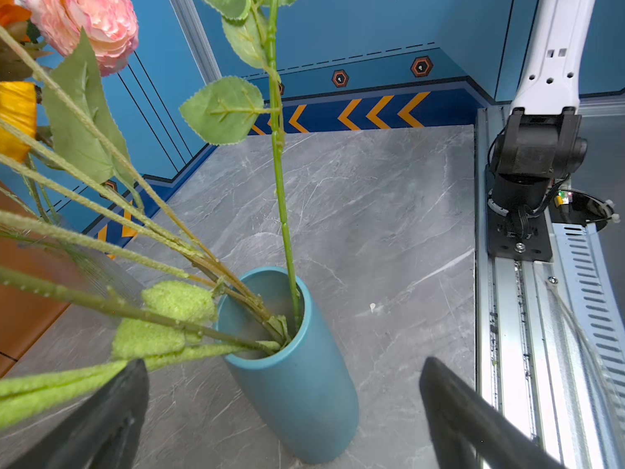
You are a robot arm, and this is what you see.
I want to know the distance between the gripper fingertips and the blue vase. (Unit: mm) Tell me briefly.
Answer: About 106 mm.
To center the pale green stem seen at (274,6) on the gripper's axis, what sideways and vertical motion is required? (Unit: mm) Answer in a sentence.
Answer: Move the gripper 3 mm to the left and 112 mm up.
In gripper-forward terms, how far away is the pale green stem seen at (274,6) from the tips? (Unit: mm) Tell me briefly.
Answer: Close to 114 mm.
